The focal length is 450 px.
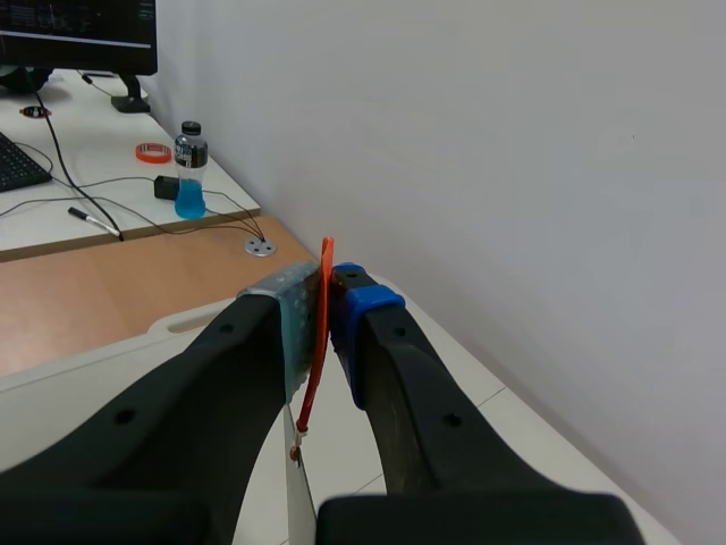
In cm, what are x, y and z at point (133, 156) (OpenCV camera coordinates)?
(-64.0, -30.8, 119.2)

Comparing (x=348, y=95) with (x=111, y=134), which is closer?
(x=348, y=95)

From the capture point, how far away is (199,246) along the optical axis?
983mm

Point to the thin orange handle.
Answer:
[327, 259]

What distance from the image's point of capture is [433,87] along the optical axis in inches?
27.36

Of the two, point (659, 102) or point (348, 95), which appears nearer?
point (659, 102)

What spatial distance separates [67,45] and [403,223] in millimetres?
1002

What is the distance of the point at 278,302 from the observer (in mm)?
101

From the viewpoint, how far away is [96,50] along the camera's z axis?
45.41 inches

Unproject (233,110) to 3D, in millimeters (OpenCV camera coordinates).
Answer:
(-356, -415, 1153)

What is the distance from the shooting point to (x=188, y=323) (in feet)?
1.744

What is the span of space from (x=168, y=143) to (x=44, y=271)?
60.4 centimetres

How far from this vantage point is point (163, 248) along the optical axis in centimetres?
95.0

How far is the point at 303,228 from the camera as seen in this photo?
3.489ft

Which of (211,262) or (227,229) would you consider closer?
(211,262)

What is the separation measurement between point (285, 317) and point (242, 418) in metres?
0.025

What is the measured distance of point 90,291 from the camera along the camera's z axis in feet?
2.641

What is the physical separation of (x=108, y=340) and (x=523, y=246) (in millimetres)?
686
